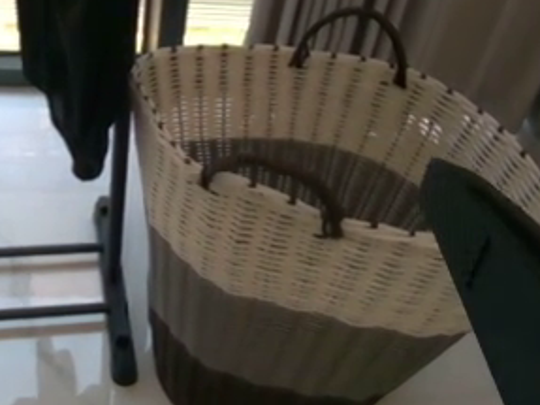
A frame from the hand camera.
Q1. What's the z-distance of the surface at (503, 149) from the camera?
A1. It's 0.737 metres away.

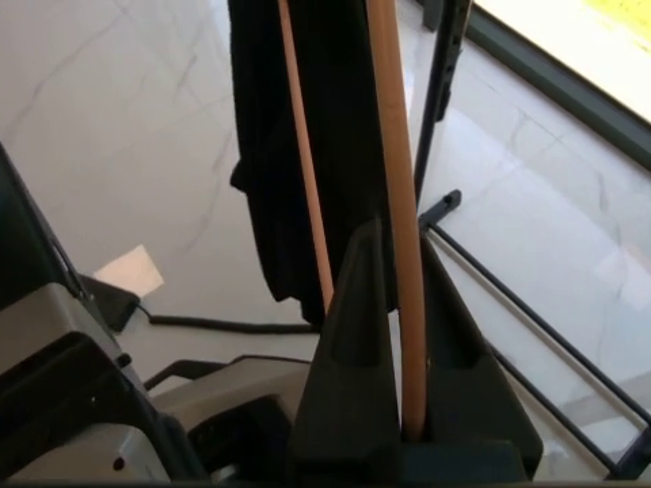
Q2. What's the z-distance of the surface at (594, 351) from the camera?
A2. It's 1.008 metres away.

